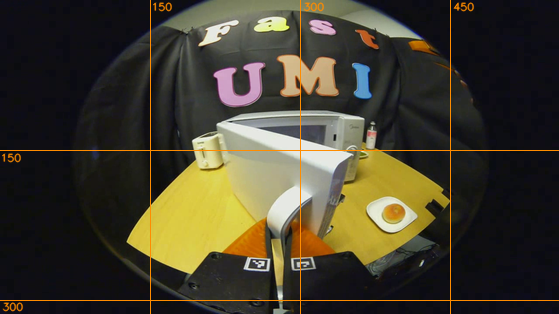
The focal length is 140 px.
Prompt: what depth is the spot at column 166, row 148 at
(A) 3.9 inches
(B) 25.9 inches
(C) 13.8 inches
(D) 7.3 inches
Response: B

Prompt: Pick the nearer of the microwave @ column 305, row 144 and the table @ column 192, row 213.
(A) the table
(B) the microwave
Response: B

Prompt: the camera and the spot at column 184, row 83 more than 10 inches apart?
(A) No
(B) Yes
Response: B

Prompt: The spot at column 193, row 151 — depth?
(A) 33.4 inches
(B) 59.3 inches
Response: A

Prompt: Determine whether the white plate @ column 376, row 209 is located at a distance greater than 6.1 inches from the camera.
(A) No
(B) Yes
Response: B

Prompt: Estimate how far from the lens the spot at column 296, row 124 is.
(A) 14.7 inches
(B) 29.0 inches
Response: A

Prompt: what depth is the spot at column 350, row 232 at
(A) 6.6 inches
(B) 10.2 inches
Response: B

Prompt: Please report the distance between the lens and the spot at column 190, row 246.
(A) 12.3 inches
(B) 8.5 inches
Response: B

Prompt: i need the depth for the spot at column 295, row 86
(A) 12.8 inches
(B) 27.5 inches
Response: B

